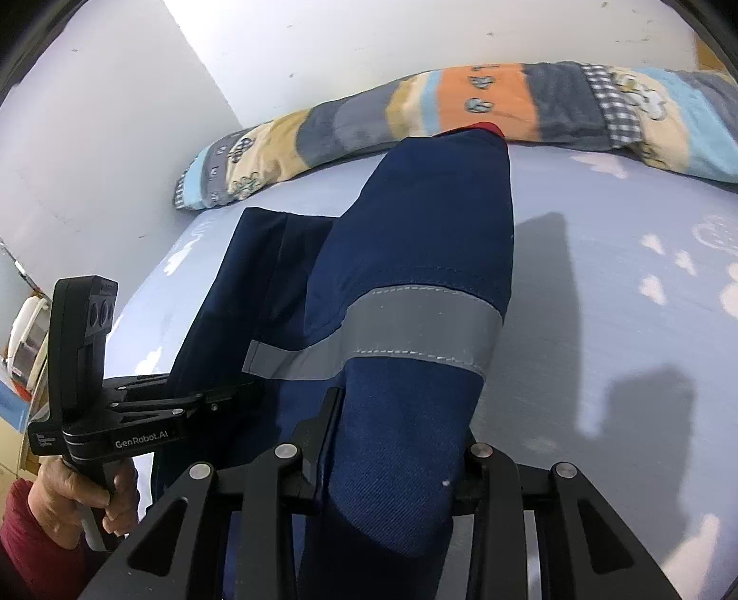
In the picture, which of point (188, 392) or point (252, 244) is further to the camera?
point (252, 244)

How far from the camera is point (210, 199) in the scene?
2.406 feet

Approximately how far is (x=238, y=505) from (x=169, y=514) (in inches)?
0.80

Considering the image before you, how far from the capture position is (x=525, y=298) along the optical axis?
208 mm

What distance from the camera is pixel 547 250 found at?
0.229 metres

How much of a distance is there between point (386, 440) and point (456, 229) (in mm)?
75

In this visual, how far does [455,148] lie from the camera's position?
13.4cm

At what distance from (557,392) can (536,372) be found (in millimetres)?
20

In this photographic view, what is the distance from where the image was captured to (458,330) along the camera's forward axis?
0.281 ft

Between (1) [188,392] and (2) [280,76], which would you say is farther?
(2) [280,76]

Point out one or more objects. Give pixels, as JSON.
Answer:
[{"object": "white wall", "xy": [135, 112]}, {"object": "sheet", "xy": [633, 279]}, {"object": "red sleeve", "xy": [24, 540]}]

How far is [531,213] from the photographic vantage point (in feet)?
0.886

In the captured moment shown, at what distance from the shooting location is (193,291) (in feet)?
1.568

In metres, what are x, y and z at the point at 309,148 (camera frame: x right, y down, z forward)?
(-0.124, -0.316, 0.542)

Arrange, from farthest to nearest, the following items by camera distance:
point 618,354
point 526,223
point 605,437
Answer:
point 526,223 > point 618,354 > point 605,437

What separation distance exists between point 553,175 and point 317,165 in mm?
463

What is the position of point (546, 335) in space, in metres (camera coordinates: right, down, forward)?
(0.127, 0.024, 0.180)

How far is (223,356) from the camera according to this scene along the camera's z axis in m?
0.182
